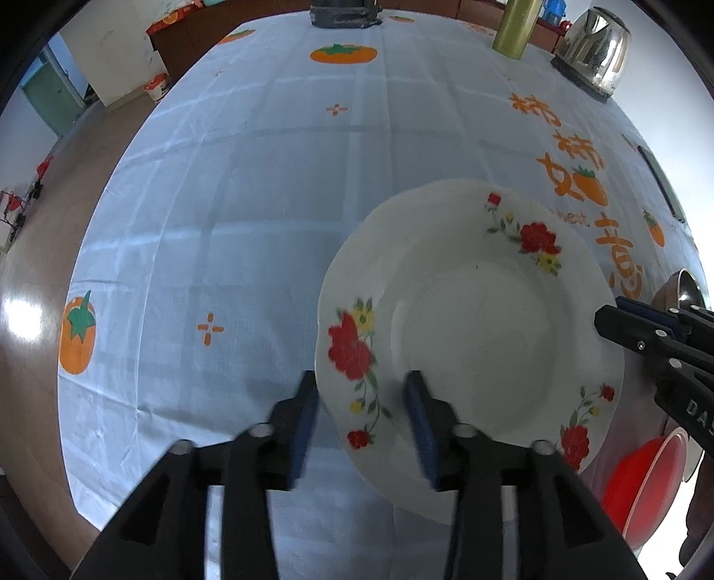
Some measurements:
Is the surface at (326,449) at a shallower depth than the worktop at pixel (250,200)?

yep

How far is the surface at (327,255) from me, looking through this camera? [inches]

6.7 in

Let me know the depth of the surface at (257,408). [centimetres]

14.6 cm

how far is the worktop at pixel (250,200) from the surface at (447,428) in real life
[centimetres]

19.1 cm

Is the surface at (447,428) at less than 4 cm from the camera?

nope

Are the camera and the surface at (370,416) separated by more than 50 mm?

yep

